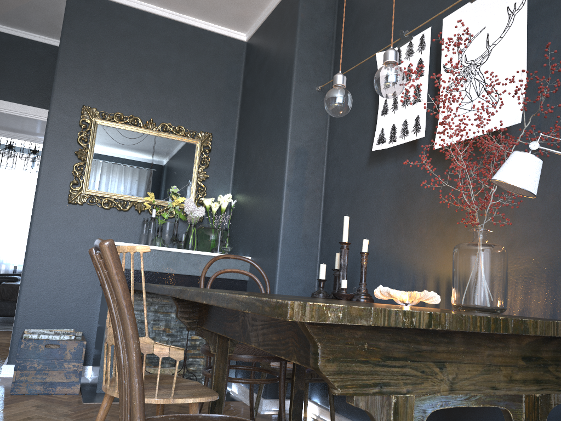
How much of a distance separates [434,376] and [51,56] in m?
4.93

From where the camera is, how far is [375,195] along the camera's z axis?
2.76 m

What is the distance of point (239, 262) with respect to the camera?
3.53 meters

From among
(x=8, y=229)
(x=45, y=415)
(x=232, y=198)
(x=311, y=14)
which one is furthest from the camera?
(x=8, y=229)

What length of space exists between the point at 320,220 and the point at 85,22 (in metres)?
2.45

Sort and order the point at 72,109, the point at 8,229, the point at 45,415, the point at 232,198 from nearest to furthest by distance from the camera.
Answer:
the point at 45,415, the point at 72,109, the point at 232,198, the point at 8,229

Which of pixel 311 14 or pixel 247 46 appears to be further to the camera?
pixel 247 46

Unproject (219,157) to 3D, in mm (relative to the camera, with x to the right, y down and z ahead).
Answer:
(-523, -523, 4193)

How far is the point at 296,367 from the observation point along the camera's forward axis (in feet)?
7.38

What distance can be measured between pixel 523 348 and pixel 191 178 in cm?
323

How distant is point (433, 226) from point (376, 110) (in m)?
0.90

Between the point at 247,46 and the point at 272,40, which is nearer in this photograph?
the point at 272,40

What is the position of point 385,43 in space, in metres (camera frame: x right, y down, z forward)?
(0.62, -1.04, 2.87)

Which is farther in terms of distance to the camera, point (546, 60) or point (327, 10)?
point (327, 10)

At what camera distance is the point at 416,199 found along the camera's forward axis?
2.43 m

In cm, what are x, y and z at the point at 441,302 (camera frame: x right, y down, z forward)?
(72, 38, 217)

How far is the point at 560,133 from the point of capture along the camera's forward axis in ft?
5.75

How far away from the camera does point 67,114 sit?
3.71 metres

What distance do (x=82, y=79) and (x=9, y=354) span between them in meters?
2.10

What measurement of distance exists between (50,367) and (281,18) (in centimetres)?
289

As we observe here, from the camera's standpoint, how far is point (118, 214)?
3.79m

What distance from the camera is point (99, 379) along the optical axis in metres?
3.11

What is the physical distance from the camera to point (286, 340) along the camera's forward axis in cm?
129
